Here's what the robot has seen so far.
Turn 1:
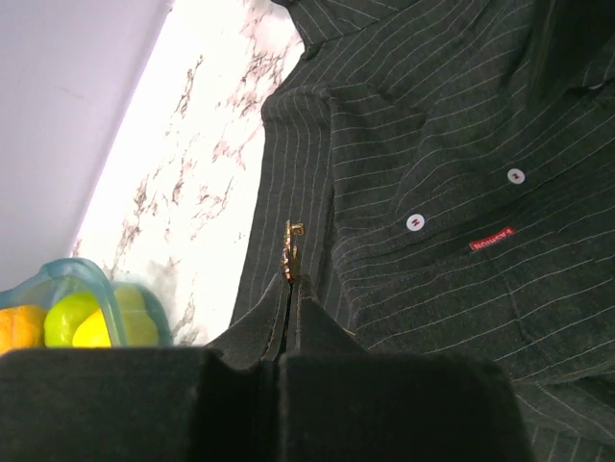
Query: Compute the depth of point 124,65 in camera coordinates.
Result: About 42.9 centimetres.
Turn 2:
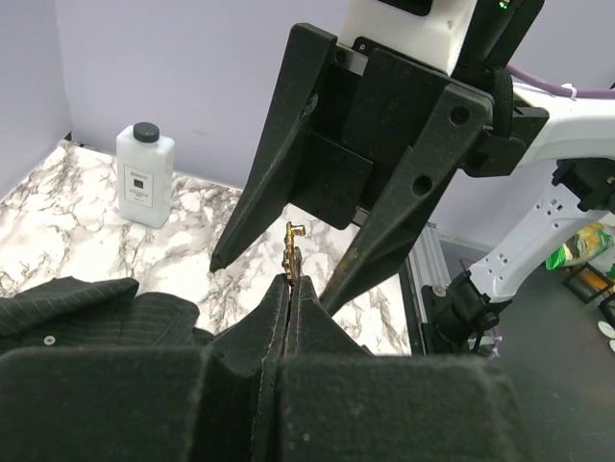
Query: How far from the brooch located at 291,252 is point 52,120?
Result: Roughly 75.6 centimetres.
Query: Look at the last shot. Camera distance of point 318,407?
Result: Looks like 3.1 centimetres.
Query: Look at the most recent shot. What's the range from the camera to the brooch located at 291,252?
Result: That's 15.1 centimetres.
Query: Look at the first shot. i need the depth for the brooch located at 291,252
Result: It's about 14.9 centimetres away.
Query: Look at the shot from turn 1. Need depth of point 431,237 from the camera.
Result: I'd say 23.9 centimetres.
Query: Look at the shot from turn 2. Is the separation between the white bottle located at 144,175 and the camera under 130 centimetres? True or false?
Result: True
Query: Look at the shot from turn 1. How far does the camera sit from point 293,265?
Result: 14.8 centimetres.
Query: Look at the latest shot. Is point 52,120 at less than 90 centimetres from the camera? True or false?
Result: True
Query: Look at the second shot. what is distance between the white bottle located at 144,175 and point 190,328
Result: It comes to 24.5 centimetres.
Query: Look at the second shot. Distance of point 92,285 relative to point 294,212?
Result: I get 42.2 centimetres.
